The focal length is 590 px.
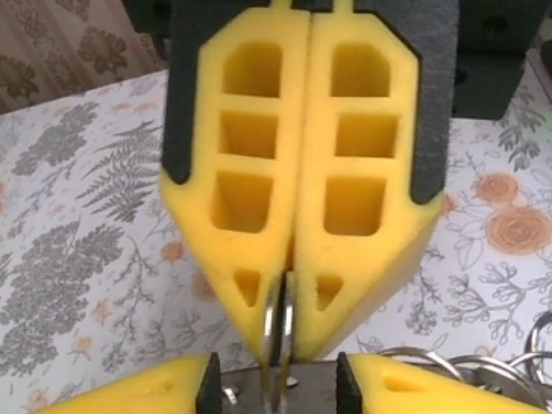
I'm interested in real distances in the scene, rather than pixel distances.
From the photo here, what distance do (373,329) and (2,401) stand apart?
256mm

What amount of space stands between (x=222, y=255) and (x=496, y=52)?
0.088 meters

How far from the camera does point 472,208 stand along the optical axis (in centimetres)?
39.5

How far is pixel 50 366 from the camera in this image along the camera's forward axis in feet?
1.362

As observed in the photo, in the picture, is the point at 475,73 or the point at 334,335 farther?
the point at 475,73

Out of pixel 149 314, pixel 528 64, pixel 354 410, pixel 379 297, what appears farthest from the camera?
pixel 528 64

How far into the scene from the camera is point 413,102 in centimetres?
10.2

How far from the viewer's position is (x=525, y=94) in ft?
1.504

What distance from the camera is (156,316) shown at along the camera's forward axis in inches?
16.42

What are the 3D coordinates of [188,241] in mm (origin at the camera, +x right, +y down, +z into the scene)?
(-16, 6, 107)

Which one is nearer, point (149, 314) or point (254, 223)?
point (254, 223)

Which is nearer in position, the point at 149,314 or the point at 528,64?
the point at 149,314

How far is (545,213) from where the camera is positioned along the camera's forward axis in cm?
37.3

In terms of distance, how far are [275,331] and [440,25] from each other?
0.200ft

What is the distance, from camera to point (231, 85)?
4.34 inches

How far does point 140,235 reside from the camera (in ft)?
1.597

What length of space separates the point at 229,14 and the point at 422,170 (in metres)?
0.045

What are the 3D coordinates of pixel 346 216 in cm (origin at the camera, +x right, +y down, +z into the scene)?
(1.3, 0.2, 11.0)

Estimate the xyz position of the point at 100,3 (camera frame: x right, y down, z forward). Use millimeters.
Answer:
(-217, -252, 711)

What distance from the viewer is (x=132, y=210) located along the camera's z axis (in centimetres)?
51.8

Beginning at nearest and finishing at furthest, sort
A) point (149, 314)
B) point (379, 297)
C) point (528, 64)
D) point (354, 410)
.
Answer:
point (354, 410) → point (379, 297) → point (149, 314) → point (528, 64)

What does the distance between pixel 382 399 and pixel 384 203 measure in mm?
37
